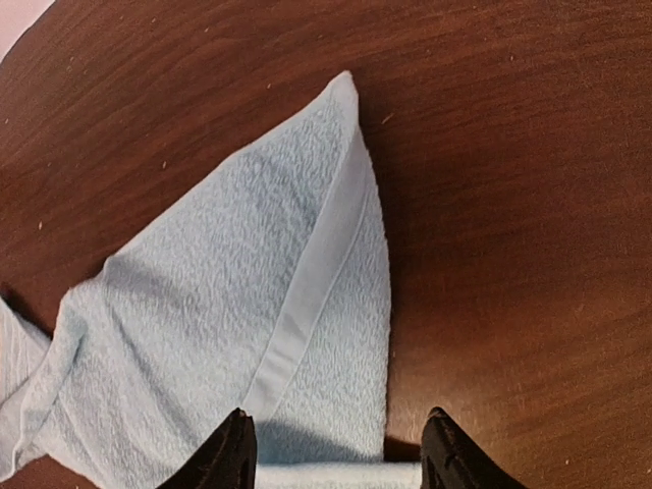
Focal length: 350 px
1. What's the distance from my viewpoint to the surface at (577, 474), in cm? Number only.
12.3
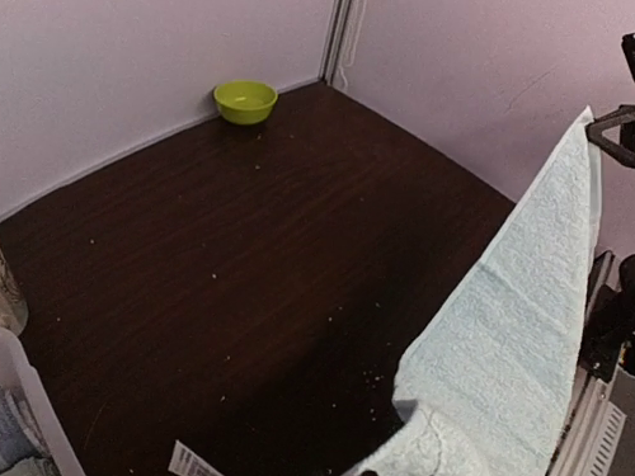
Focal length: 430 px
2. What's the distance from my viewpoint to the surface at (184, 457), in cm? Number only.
36.1
